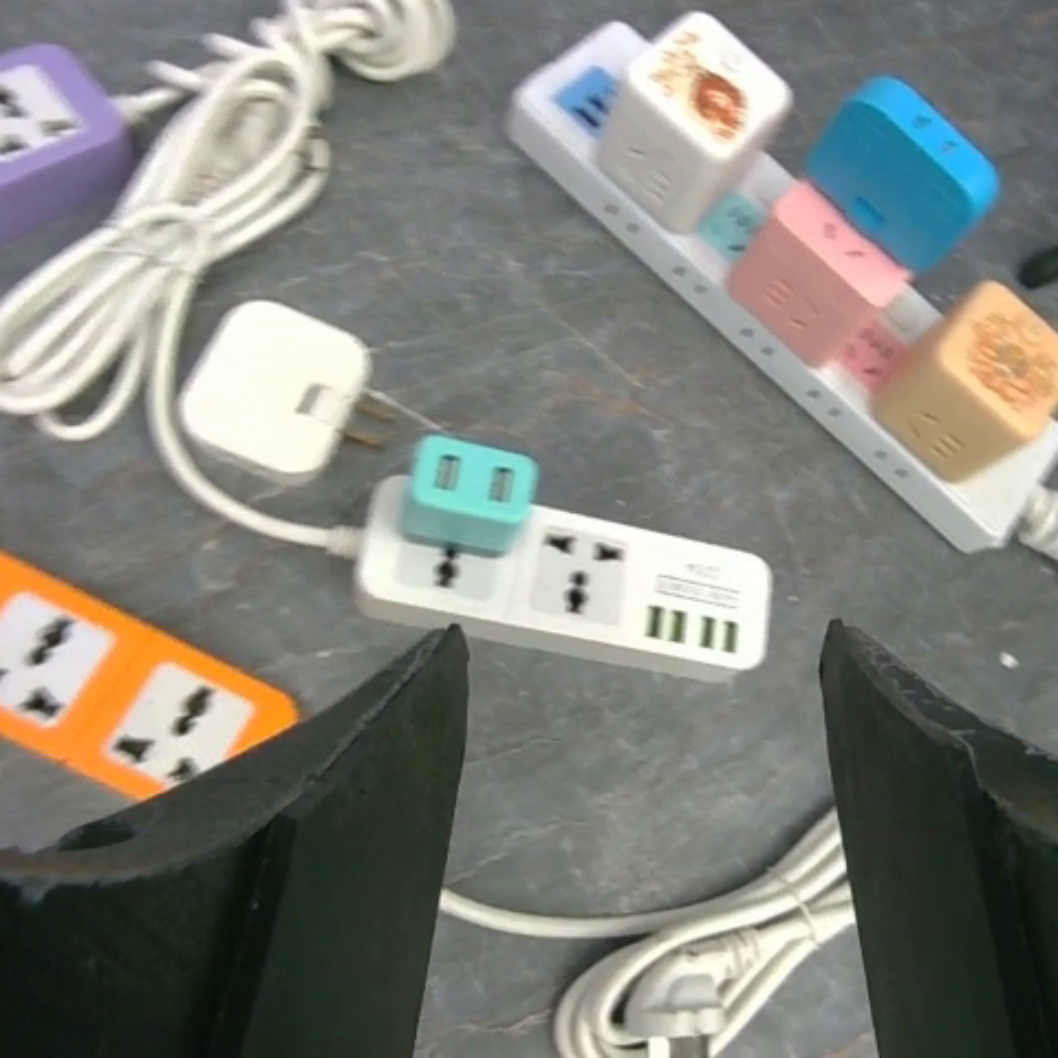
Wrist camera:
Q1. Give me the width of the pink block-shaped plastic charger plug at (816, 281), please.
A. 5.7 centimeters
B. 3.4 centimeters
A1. A

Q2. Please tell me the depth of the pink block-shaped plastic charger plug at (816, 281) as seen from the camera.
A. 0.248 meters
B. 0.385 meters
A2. B

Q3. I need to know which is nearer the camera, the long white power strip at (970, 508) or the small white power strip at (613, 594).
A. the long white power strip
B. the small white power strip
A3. B

